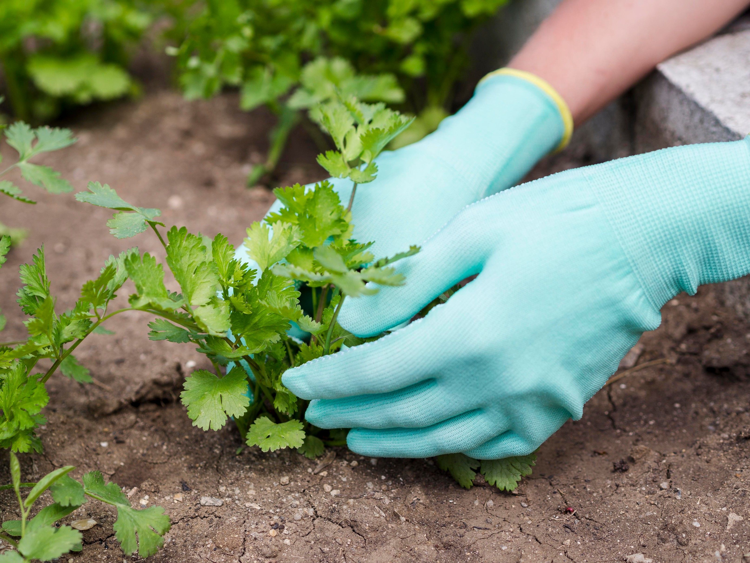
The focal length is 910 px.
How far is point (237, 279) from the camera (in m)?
0.395
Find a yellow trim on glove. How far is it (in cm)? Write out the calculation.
Position in the image: (548, 92)
Edges: (505, 67), (572, 127)
Size in pixels = √((572 − 505)² + (127 − 67)²) = 90 px
Real size ≈ 5.2 cm
Depth = focal length × real size ÷ size in pixels = 910 × 5.2 ÷ 90 = 52.6 cm
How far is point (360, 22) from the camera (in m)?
0.632
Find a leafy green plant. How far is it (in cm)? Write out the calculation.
Position in the image: (271, 292)
Edges: (248, 442), (323, 104)
Size in pixels = √((323 − 248)² + (442 − 104)²) = 346 px
Real size ≈ 15.1 cm
Depth = focal length × real size ÷ size in pixels = 910 × 15.1 ÷ 346 = 39.7 cm
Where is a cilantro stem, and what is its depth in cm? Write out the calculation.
Position in the image: (78, 342)
Edges: (41, 378), (131, 307)
Size in pixels = √((131 − 41)² + (378 − 307)²) = 115 px
Real size ≈ 5.1 cm
Depth = focal length × real size ÷ size in pixels = 910 × 5.1 ÷ 115 = 40.4 cm
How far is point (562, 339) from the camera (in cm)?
40.6
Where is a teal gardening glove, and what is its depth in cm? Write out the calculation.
Position in the image: (458, 160)
Edges: (242, 257), (557, 95)
Size in pixels = √((557 − 242)² + (257 − 95)²) = 354 px
Real size ≈ 19.0 cm
Depth = focal length × real size ÷ size in pixels = 910 × 19.0 ÷ 354 = 48.8 cm
